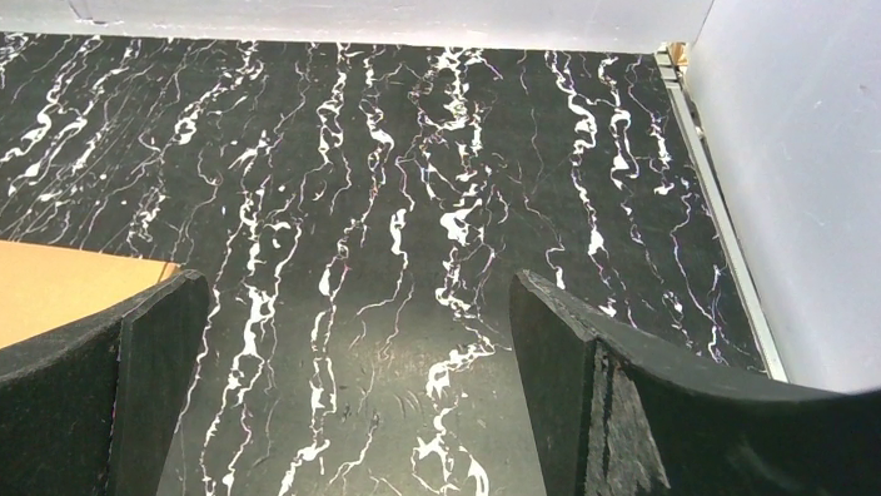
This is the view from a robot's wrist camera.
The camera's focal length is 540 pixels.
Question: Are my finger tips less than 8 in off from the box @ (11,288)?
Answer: No

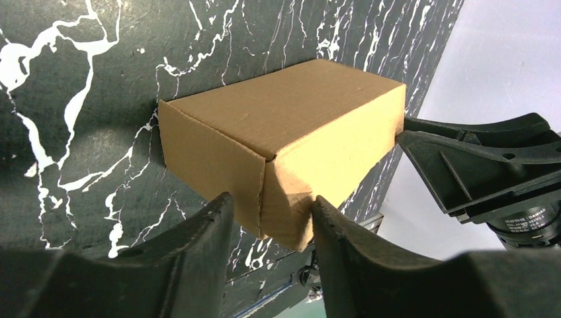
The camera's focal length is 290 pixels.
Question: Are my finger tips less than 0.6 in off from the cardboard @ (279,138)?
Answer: No

